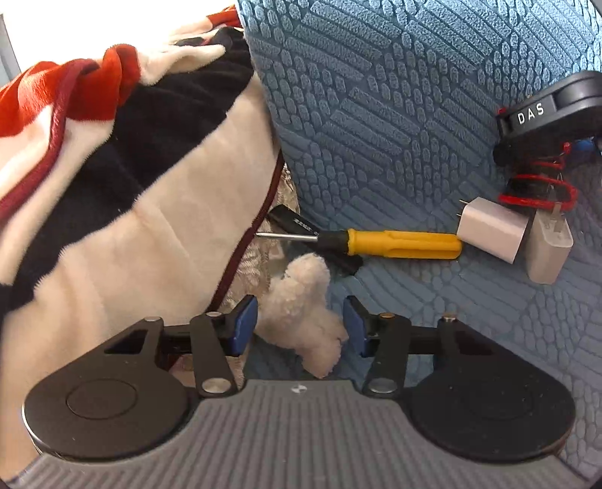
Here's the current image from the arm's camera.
1. Please tell me the depth of point (410, 104) as seen from the camera.
approximately 18.6 cm
2. Let me check the distance from point (414, 73) to point (70, 197).
approximately 22.9 cm
3. Estimate depth: point (301, 147).
approximately 22.5 cm
4. is point (336, 74) nearer to camera compared to point (184, 337)
Yes or no?
no
5. Order point (414, 73) and point (382, 136) by distance to the camera: which is closest?
point (414, 73)
6. Please report the distance between the lens and point (70, 197).
approximately 9.9 cm
